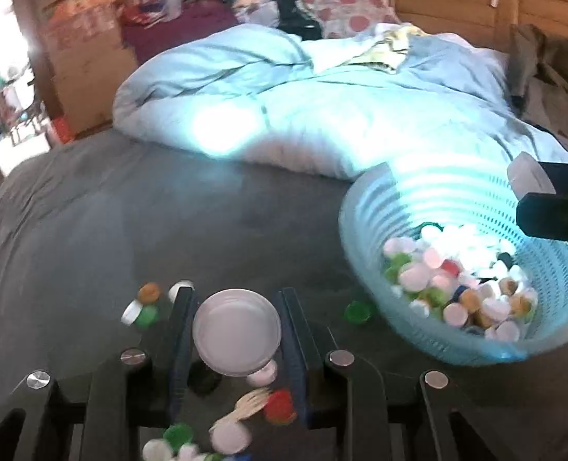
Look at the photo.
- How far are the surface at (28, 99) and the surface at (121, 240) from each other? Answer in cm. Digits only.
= 442.2
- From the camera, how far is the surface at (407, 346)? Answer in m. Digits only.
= 0.335
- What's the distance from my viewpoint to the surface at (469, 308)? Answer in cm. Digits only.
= 32.8
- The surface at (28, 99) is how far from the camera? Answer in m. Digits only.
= 3.053
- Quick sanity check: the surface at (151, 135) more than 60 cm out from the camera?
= yes
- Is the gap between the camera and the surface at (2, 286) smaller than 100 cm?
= yes
